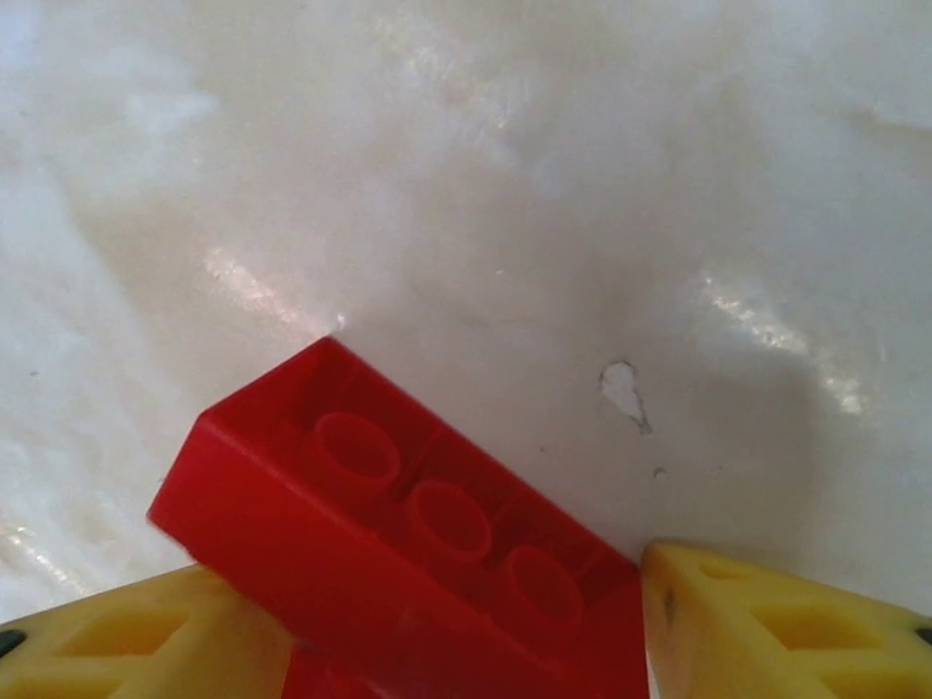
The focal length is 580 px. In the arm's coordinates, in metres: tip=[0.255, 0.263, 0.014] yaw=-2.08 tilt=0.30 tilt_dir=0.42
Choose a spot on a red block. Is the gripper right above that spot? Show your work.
Red block: pixel (351, 513)
Spot straight below the gripper: (470, 572)
Offset right in the image ≈ -0.007 m
Offset up in the image ≈ 0.025 m
Image right, in the arm's axes = (cos(yaw), sin(yaw)) = (cos(-2.08), sin(-2.08)) = (-0.487, -0.873)
Image up, in the arm's axes = (-sin(yaw), cos(yaw)) = (0.873, -0.487)
Move = offset right × image right + offset up × image up = -0.007 × (-0.487, -0.873) + 0.025 × (0.873, -0.487) = (0.025, -0.006) m
Target = tip + move = (0.255, 0.263) + (0.025, -0.006) = (0.280, 0.257) m
Length of the move = √(0.025² + (-0.006)²) = 0.026 m
Lined up (within 0.02 m)? 0.026 ≥ 0.02, so no
